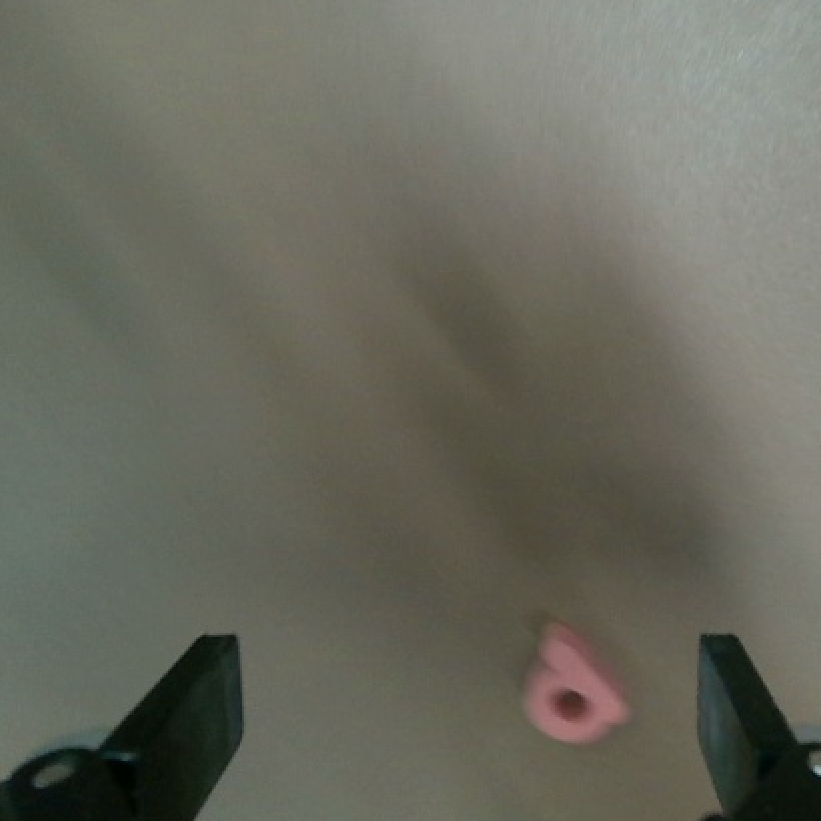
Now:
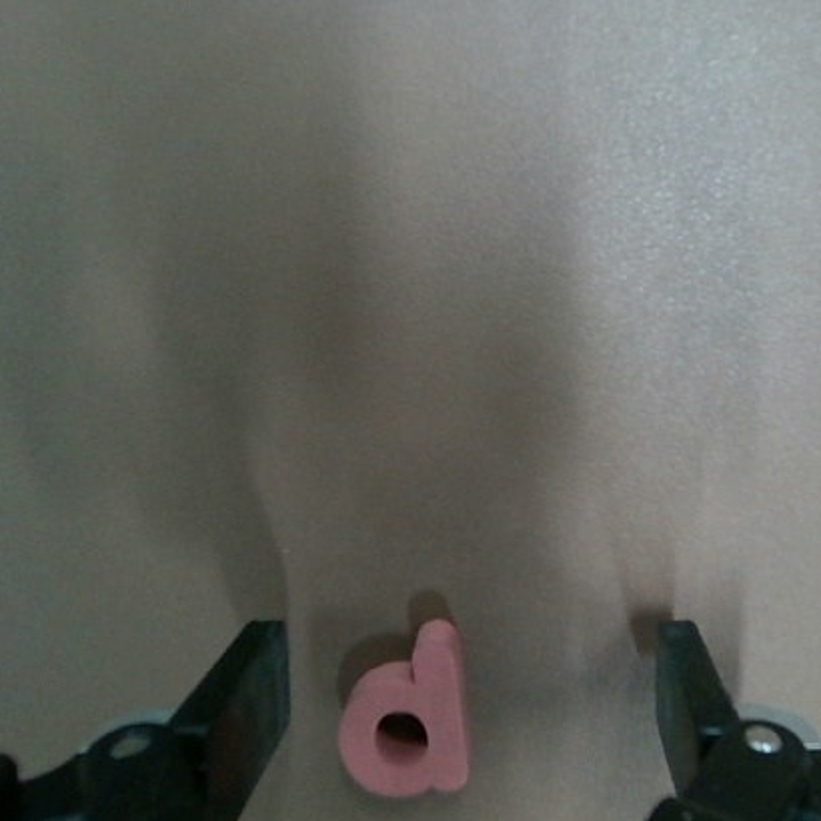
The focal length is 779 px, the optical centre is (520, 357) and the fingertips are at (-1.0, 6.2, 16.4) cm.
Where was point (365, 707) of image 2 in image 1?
[535, 689]
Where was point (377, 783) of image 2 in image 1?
[566, 735]
